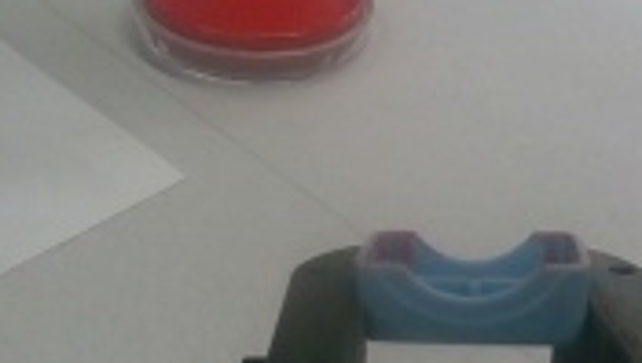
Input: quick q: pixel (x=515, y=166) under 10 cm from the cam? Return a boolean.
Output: False
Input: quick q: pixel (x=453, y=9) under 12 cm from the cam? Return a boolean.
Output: False
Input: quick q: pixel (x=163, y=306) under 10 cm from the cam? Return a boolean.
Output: False
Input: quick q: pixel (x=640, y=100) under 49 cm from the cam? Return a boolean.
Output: True
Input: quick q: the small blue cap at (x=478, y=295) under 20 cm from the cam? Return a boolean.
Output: True
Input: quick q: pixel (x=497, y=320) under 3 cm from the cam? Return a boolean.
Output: False
